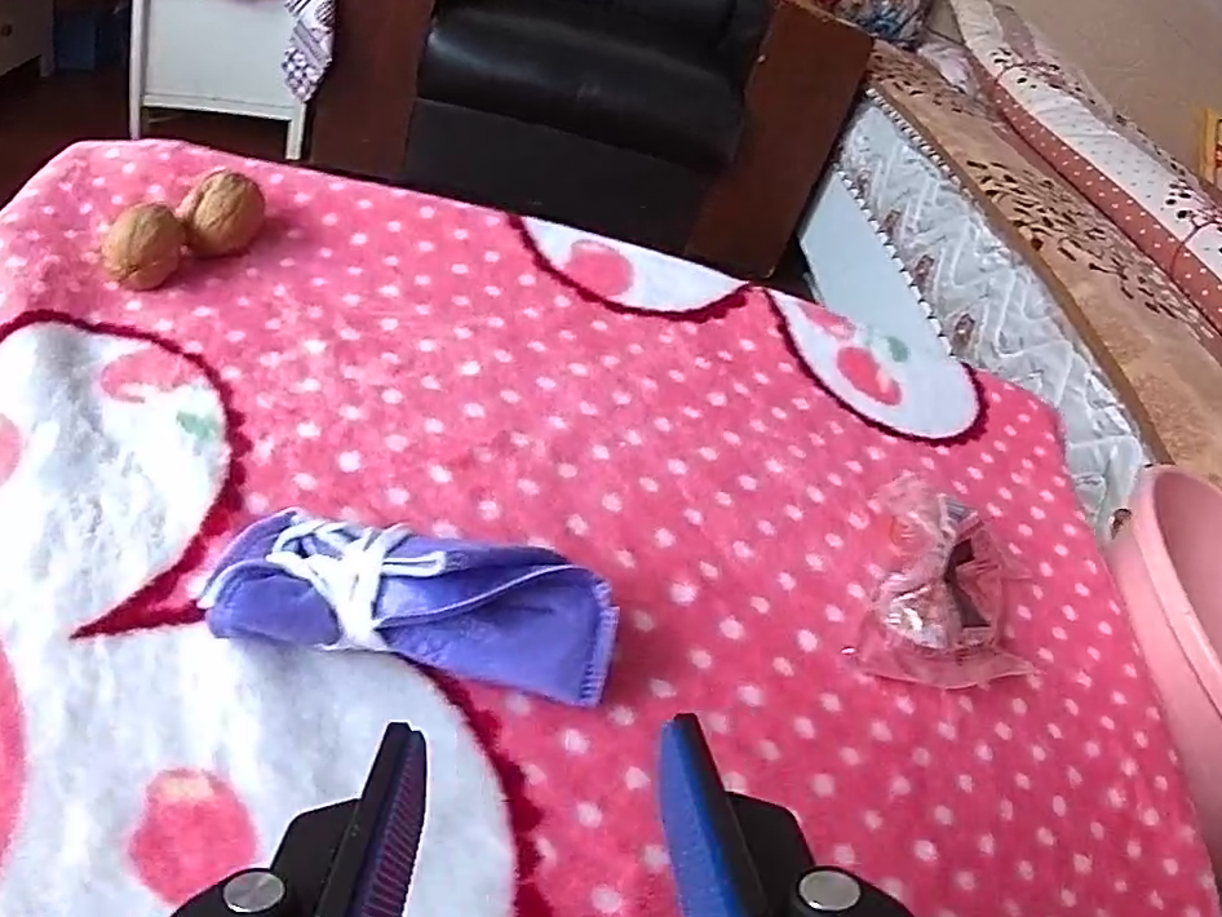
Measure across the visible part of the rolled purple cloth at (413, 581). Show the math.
Real size ≈ 2.9 cm
Opposite edges: (399, 656), (423, 536)
Size in pixels = √((423 - 399)² + (656 - 536)²) = 122 px
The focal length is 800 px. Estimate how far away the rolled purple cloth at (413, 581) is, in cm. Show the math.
Distance from the camera = focal length · real size / size in pixels = 800 · 2.9 / 122 = 19.0 cm
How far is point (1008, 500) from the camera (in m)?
0.314
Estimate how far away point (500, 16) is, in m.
1.147
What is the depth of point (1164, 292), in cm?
67.6
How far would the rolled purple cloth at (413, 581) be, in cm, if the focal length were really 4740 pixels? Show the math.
Distance from the camera = focal length · real size / size in pixels = 4740 · 2.9 / 122 = 112.7 cm
